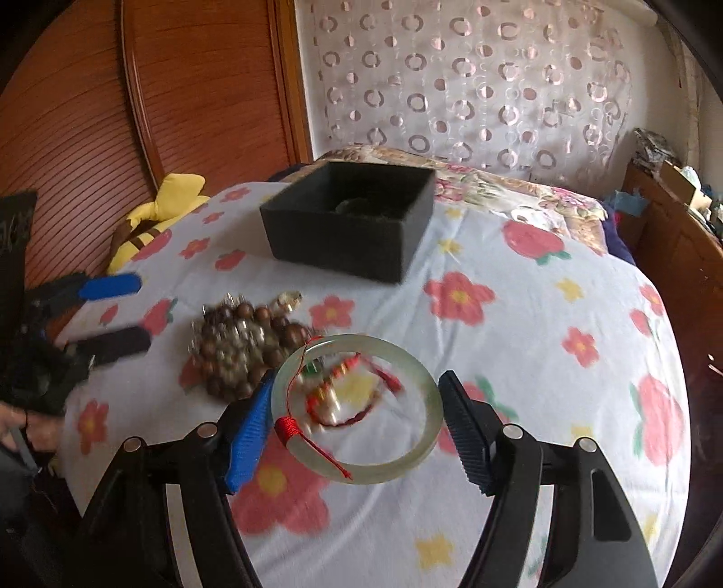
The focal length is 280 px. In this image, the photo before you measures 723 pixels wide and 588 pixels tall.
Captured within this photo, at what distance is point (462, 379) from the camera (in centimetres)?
15.8

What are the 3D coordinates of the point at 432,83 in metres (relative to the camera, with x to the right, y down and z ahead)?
(0.484, -1.493, 1.392)

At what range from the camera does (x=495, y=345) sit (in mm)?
172

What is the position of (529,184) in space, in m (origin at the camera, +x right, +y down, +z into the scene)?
(0.756, -0.535, 0.991)

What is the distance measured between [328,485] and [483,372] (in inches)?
4.45

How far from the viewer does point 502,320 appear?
18.6 centimetres

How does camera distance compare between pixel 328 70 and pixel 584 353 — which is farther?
pixel 328 70

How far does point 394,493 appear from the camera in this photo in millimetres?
116

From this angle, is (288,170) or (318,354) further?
(288,170)

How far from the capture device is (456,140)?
1.634 meters

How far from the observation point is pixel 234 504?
0.111 m

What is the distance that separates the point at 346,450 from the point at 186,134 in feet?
3.349

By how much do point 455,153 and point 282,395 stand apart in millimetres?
2084

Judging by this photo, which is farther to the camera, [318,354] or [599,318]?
[599,318]

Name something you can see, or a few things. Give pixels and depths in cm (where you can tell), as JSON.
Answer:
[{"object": "yellow plush toy", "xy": [178, 194], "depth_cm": 55.5}, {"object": "wooden wardrobe", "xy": [113, 113]}, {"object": "pale green jade bangle", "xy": [357, 410]}, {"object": "black open box", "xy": [348, 217], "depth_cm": 19.0}]

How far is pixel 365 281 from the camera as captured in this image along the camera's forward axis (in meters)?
0.226

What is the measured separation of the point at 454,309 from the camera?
198 mm

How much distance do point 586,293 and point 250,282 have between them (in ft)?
1.027
